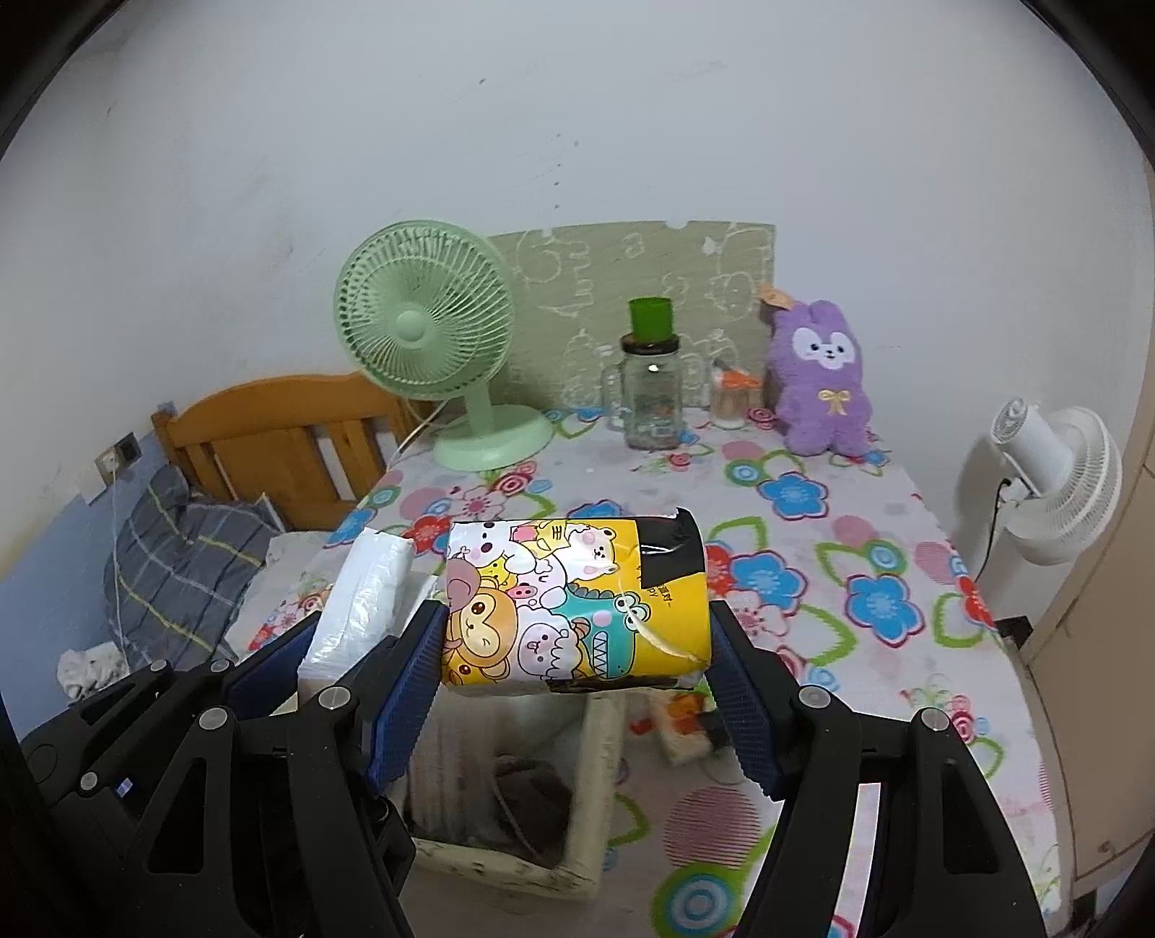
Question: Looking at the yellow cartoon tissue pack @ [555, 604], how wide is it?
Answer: The real-world width of the yellow cartoon tissue pack @ [555, 604] is close to 6.8 cm.

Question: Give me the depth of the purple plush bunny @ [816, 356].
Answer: The purple plush bunny @ [816, 356] appears at a camera distance of 49.4 cm.

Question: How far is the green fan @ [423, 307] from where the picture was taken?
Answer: The green fan @ [423, 307] is at a depth of 41.3 cm.

